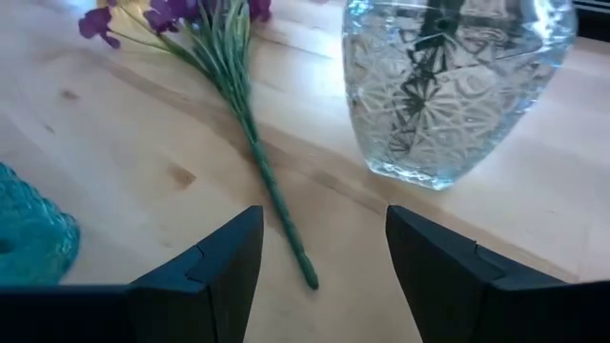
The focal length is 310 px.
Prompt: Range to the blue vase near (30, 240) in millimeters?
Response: 141mm.

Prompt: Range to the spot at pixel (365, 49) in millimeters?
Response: 111mm.

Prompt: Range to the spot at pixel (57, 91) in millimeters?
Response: 252mm.

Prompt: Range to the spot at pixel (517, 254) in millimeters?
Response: 134mm.

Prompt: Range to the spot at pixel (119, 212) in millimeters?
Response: 166mm.

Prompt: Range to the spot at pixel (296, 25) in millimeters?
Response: 300mm.

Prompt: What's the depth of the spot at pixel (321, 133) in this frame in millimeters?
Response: 195mm.

